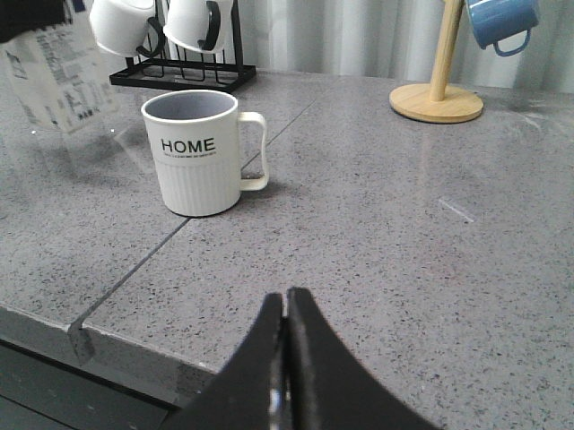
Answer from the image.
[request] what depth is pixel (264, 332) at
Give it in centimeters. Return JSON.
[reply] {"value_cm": 9.0}
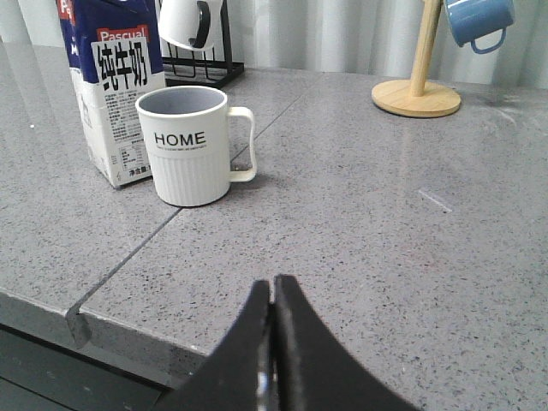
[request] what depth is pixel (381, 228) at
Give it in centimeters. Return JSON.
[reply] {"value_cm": 37.6}
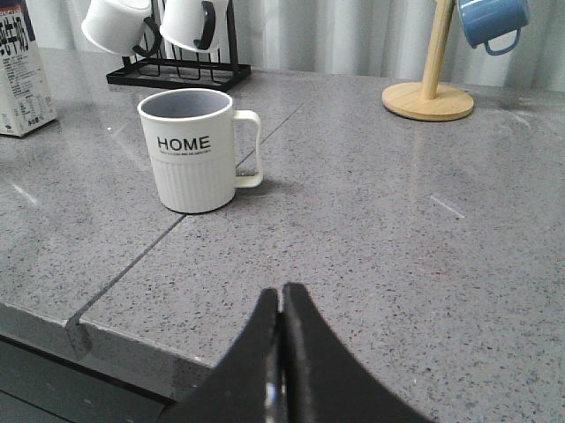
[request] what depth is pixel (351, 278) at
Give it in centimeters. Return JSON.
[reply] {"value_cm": 33.1}
